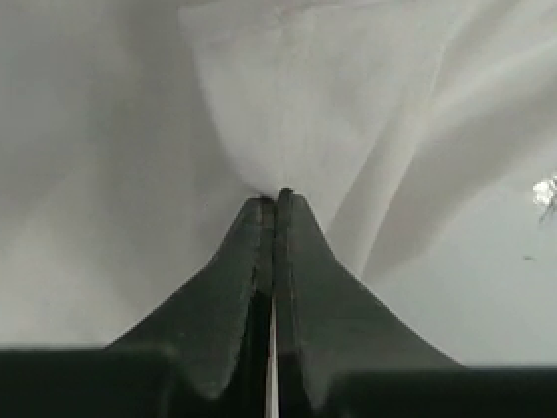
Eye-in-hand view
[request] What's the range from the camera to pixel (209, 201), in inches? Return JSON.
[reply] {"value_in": 7.4}
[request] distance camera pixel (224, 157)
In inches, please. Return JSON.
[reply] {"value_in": 7.1}
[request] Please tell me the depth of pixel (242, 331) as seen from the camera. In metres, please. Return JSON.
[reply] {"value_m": 0.087}
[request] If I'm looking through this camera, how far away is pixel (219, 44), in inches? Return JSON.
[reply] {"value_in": 6.5}
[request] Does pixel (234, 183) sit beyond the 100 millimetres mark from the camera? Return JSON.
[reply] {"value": true}
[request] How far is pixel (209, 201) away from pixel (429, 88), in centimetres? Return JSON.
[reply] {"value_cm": 6.0}
